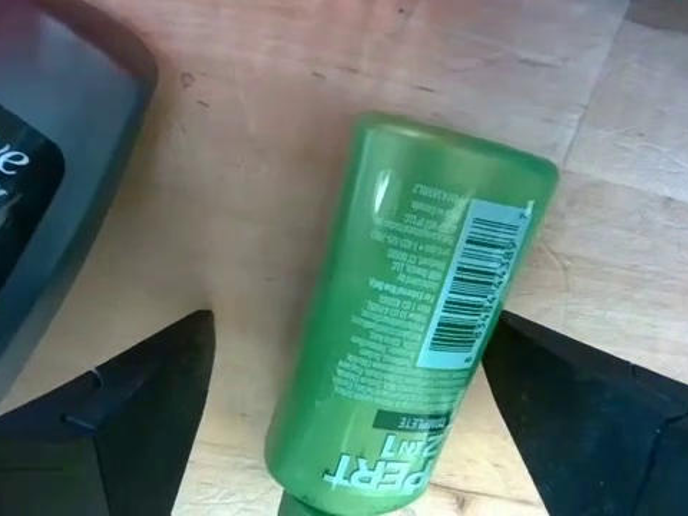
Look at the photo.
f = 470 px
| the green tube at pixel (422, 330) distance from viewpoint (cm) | 8 |
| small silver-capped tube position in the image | Not in frame. |
